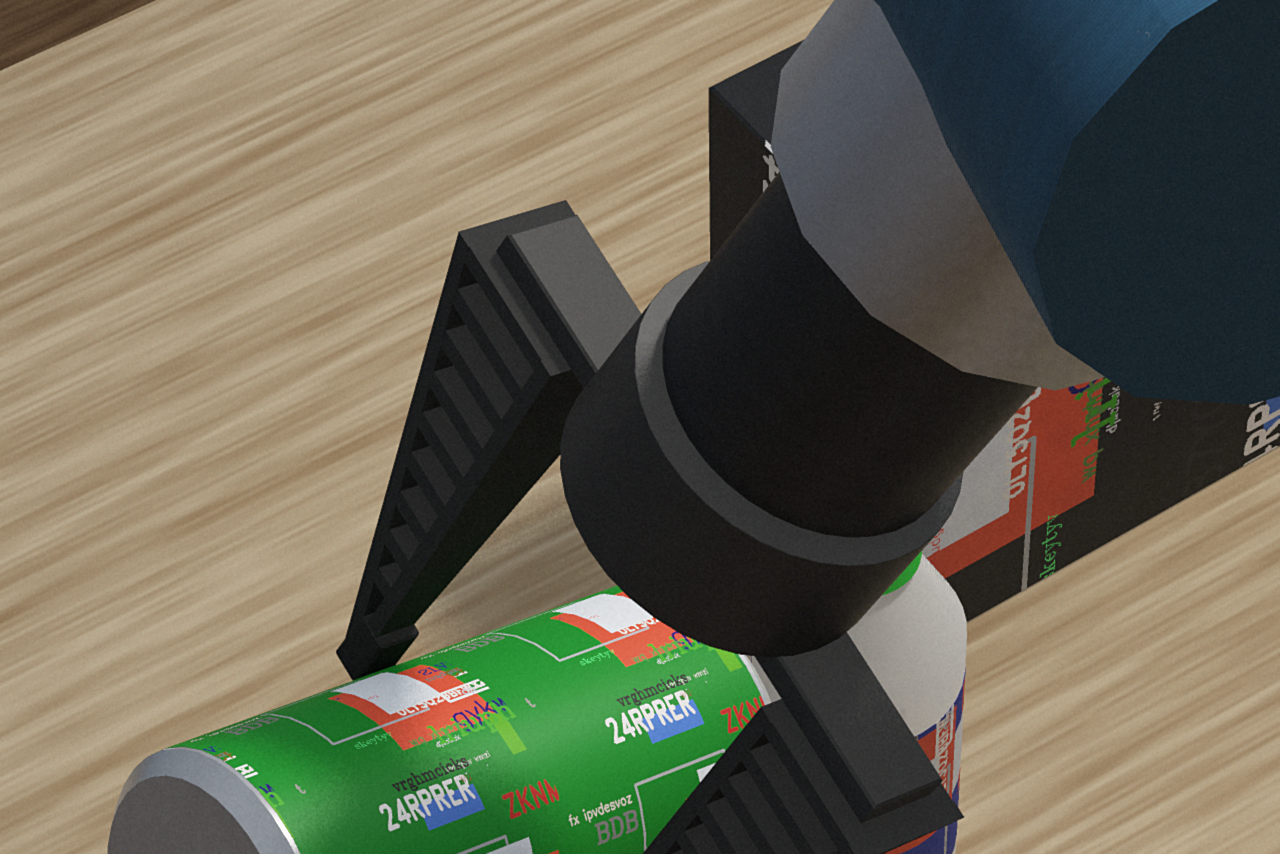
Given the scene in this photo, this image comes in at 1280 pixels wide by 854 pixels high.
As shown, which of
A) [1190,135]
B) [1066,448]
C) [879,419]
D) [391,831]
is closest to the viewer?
[1190,135]

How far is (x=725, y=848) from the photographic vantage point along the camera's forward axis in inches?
34.92

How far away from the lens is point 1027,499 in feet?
4.49

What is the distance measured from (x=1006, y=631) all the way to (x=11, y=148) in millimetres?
348

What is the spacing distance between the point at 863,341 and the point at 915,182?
43 millimetres

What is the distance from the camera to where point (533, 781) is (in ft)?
3.08

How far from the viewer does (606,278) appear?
0.90m

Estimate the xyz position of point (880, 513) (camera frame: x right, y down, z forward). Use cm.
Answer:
(4.0, 1.4, 83.6)

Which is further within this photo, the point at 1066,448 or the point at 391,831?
the point at 1066,448

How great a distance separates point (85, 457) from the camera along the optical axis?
1.44 meters

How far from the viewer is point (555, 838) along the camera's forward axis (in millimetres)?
939

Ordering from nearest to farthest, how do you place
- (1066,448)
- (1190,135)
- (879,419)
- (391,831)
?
(1190,135), (879,419), (391,831), (1066,448)

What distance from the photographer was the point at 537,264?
2.923ft

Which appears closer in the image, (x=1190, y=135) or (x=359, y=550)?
(x=1190, y=135)

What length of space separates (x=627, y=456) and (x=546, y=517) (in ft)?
1.89

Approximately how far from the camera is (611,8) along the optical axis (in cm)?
155.2

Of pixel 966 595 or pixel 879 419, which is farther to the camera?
pixel 966 595

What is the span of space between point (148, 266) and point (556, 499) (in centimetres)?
15.2

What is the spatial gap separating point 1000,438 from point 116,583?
0.26m

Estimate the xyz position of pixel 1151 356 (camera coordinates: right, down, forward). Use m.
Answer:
(0.076, -0.010, 0.743)

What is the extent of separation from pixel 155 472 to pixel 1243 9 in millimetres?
776

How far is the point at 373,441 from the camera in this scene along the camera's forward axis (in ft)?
4.72

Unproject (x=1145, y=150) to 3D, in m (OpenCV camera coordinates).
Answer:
(0.071, -0.039, 0.708)
